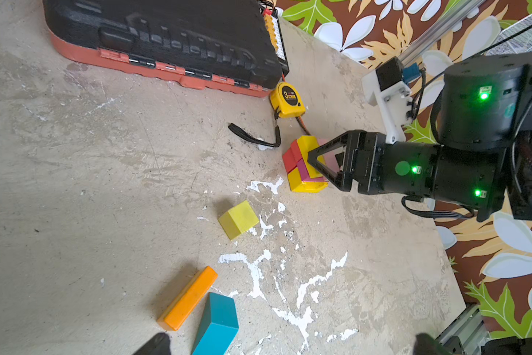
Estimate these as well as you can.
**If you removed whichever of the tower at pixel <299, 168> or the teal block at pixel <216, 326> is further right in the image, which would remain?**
the teal block

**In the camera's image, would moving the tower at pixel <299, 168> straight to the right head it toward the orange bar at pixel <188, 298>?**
no

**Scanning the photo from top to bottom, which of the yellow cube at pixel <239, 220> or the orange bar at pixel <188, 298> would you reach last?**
the orange bar

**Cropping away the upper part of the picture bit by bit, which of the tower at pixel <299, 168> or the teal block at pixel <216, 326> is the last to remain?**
the teal block

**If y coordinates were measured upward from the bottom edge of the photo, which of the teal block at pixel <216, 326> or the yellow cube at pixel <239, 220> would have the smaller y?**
the teal block

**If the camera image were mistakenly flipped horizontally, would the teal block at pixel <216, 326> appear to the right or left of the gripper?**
right

